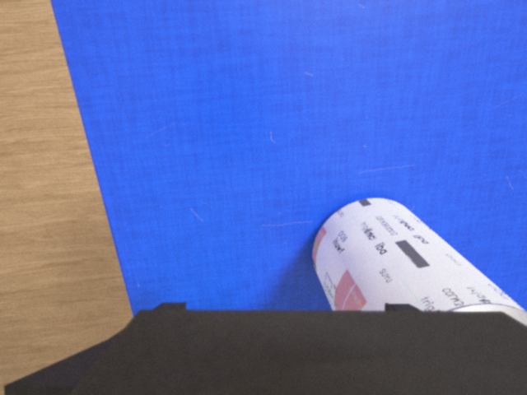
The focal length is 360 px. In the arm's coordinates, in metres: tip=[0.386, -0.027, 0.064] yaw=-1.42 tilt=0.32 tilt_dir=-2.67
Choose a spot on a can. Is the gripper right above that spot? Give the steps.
Can: pixel (398, 264)
Spot straight below the gripper: (258, 198)
Offset right in the image: about 0.057 m
Offset up in the image: about -0.005 m
Image right, in the arm's axes = (cos(yaw), sin(yaw)) = (cos(-1.42), sin(-1.42)) = (0.150, -0.989)
Image up, in the arm's axes = (-sin(yaw), cos(yaw)) = (0.989, 0.150)
Move = offset right * image right + offset up * image up = 0.057 * (0.150, -0.989) + (-0.005) * (0.989, 0.150) = (0.004, -0.057) m
Target = tip + move = (0.386, -0.027) + (0.004, -0.057) = (0.390, -0.084) m
Distance to move = sqrt(0.004^2 + (-0.057)^2) = 0.057 m
Lined up (within 0.02 m)? 0.057 >= 0.02, so no
